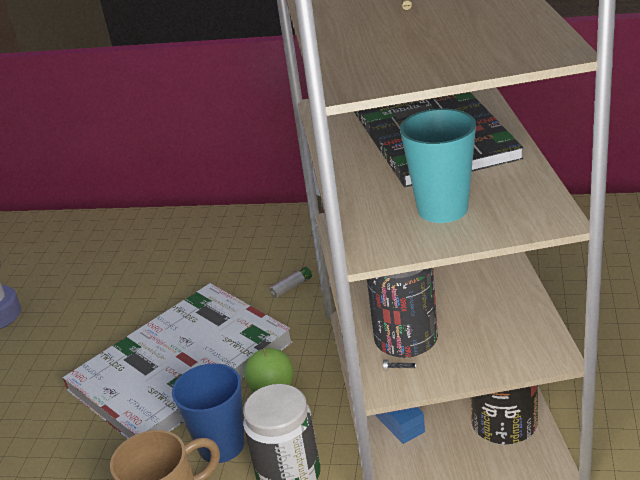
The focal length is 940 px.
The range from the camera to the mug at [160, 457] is 104.2 cm.
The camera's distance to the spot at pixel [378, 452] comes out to 105.8 cm.
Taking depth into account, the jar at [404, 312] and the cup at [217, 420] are 26.8 cm apart.
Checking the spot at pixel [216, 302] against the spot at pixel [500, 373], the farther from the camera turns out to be the spot at pixel [216, 302].
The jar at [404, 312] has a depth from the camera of 90.5 cm.
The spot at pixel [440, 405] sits 110.7 cm from the camera.
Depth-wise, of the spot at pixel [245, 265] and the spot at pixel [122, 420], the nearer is the spot at pixel [122, 420].
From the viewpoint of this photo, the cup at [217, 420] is 103.6 cm away.
